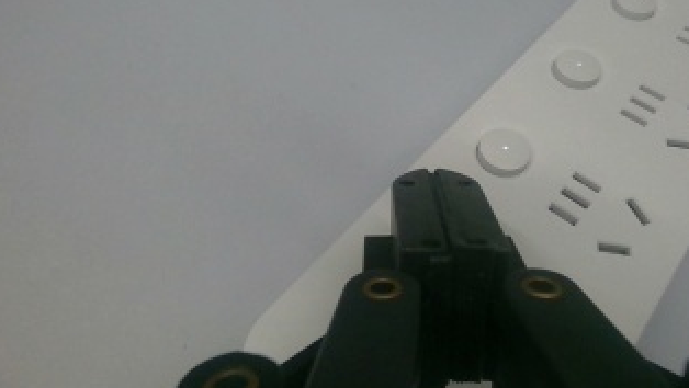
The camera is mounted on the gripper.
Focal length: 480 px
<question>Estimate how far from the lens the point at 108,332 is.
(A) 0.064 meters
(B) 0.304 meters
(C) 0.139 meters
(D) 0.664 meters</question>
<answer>(C) 0.139 meters</answer>
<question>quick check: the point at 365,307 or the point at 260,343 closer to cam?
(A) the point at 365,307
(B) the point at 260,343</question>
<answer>(A) the point at 365,307</answer>
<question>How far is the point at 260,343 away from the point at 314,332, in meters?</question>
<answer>0.011 meters</answer>
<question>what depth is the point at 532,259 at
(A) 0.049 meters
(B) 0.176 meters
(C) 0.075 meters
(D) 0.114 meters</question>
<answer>(D) 0.114 meters</answer>
